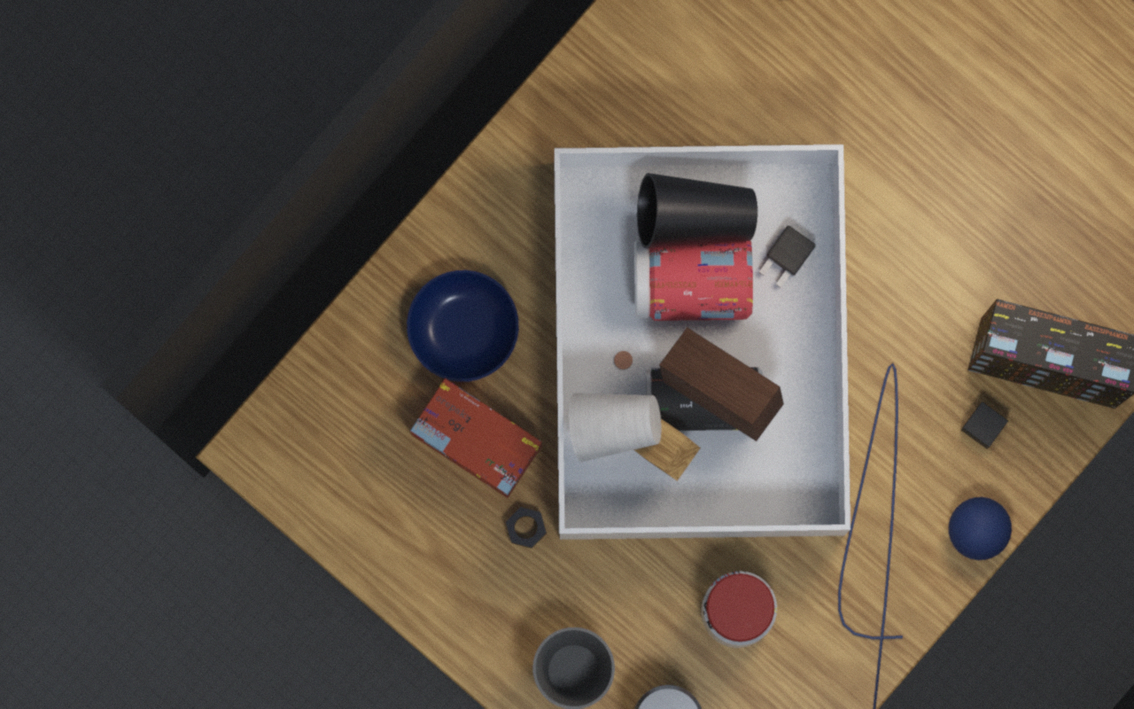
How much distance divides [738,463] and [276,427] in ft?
1.605

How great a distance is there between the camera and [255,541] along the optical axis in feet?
21.175

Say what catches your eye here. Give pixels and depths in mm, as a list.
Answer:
- nut (522, 514): 5566 mm
- bowl (462, 325): 5600 mm

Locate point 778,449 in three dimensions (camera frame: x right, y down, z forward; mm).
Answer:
(223, 101, 5589)

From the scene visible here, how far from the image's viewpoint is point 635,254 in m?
5.530

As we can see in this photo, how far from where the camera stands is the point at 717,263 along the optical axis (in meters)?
5.518

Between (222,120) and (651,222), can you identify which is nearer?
(651,222)

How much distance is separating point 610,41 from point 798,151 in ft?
0.855

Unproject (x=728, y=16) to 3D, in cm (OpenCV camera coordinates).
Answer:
(17.2, -36.0, 563.1)

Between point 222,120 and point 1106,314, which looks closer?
point 1106,314

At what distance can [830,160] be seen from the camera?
220.15 inches

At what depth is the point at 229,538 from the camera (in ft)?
21.176

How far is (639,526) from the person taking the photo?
18.313ft

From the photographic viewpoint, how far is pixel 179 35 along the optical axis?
650.8 cm

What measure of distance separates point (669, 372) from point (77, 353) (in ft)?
3.988

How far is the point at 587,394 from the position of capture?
5486 millimetres

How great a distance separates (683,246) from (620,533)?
310 mm

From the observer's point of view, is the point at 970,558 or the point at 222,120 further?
the point at 222,120
